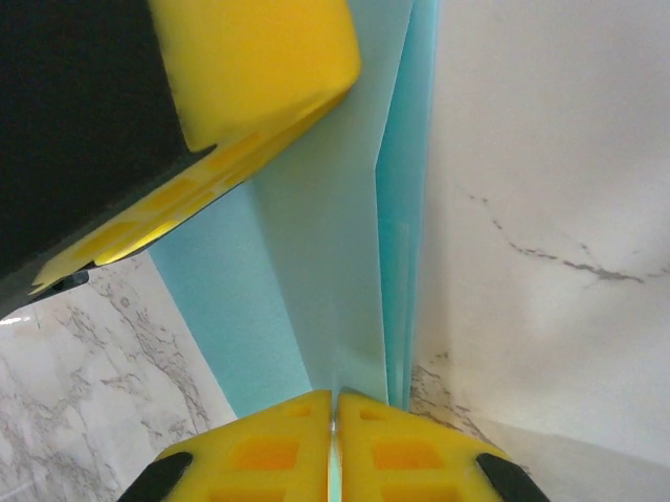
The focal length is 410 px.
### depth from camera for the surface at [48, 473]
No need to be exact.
8 in

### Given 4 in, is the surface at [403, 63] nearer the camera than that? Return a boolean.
true

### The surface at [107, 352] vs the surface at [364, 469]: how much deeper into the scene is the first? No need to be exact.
4 in

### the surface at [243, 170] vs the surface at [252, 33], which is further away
the surface at [243, 170]

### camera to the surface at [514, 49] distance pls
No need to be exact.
3 in

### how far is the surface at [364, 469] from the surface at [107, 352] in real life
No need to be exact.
5 in

